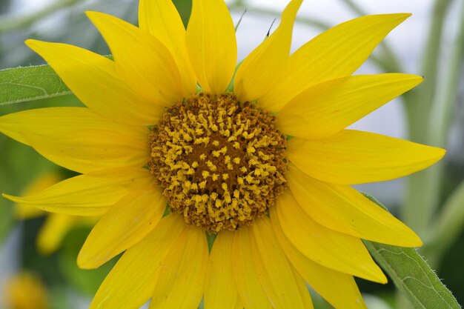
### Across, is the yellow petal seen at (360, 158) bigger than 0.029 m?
no

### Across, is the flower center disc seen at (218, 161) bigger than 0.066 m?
no

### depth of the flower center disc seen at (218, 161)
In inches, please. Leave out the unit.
12.2

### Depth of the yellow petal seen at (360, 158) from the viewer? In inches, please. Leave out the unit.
11.4

